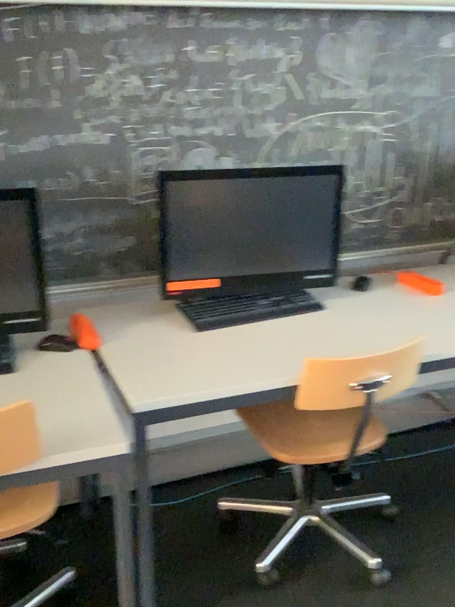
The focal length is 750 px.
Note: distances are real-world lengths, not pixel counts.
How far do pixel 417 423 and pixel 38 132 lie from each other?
193 centimetres

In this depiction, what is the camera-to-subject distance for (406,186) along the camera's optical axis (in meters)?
2.80

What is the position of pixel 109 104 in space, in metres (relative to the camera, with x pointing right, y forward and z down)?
(-0.36, 2.32, -0.60)

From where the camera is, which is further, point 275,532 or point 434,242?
point 434,242

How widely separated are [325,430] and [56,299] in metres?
0.94

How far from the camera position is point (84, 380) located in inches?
75.2

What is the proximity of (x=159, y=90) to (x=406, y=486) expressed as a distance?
1637 millimetres

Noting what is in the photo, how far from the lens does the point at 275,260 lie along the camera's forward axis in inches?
93.9

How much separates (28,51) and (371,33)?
1116 millimetres

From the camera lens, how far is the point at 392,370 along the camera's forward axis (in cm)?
200

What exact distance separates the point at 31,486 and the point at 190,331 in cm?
71

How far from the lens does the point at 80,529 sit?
8.21ft

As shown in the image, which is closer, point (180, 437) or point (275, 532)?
point (275, 532)

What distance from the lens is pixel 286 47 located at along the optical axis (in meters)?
2.46

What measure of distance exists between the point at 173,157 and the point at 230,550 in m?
1.28

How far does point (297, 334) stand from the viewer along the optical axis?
222 centimetres

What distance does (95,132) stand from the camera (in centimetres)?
234

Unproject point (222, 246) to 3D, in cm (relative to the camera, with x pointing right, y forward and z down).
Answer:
(-1, 232, -17)

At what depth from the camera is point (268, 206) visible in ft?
7.63

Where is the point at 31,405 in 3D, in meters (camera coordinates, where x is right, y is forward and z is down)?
(-0.45, 1.76, 0.24)
